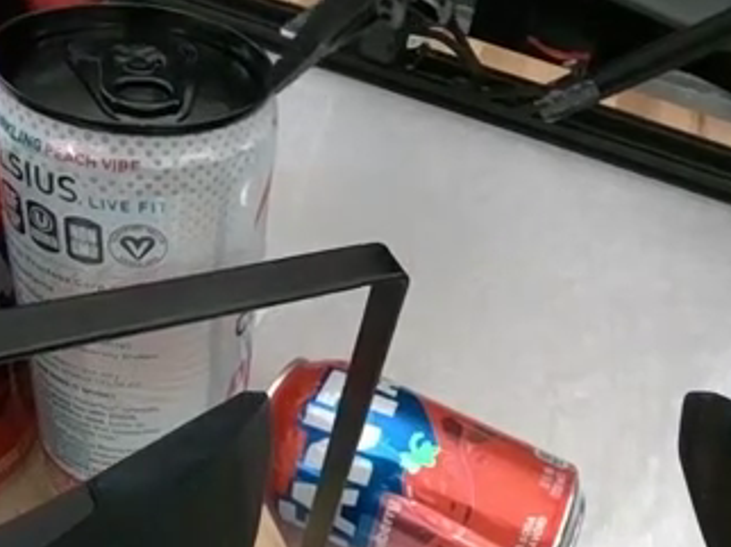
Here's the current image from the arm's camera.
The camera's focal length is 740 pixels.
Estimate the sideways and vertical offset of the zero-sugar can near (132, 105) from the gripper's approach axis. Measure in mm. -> In the gripper frame, pointing the fingers straight at the zero-sugar can near (132, 105) calls for a shift of 61 millimeters left and 42 millimeters up.
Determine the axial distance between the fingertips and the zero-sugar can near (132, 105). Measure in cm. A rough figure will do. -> About 4 centimeters along the axis.
